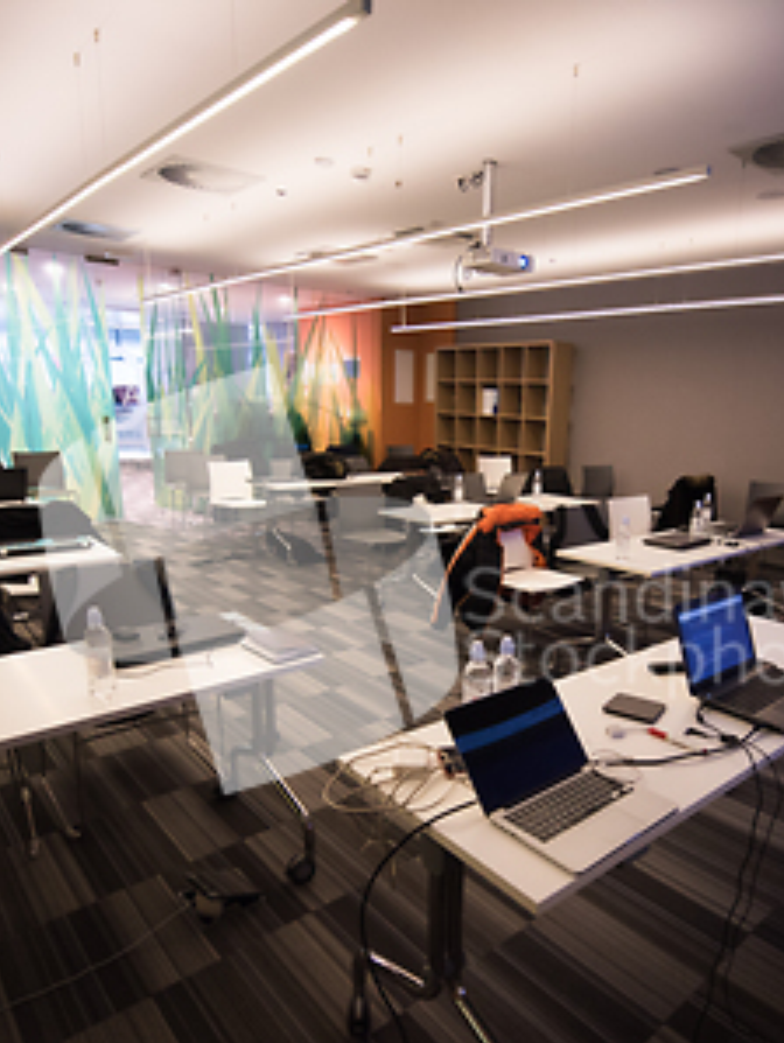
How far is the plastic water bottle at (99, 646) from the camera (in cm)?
228.3
